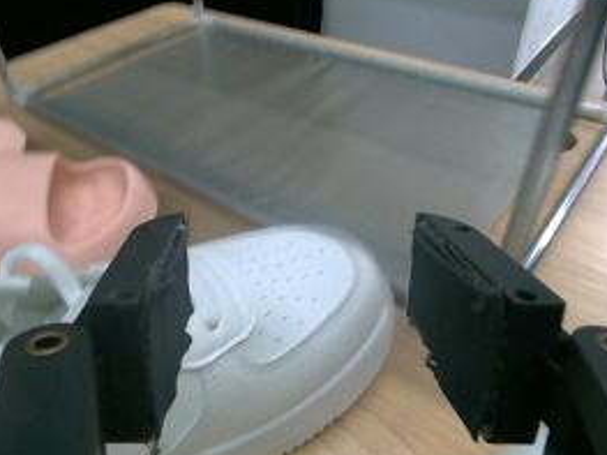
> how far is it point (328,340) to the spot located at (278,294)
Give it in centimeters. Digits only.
2.7
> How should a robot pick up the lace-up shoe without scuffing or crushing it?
Grip it gently but firmly by the sides or heel, and avoid dragging it across the surface.
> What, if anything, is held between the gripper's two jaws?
Nothing is clamped between them; the jaws are open, with a shoe just beyond them.
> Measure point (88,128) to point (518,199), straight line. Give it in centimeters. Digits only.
36.5
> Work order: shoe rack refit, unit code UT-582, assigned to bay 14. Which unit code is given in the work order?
UT-582
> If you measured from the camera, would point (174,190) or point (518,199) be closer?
point (518,199)
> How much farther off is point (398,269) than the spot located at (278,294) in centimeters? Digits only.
8.9
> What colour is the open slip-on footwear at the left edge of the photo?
Pink or peach
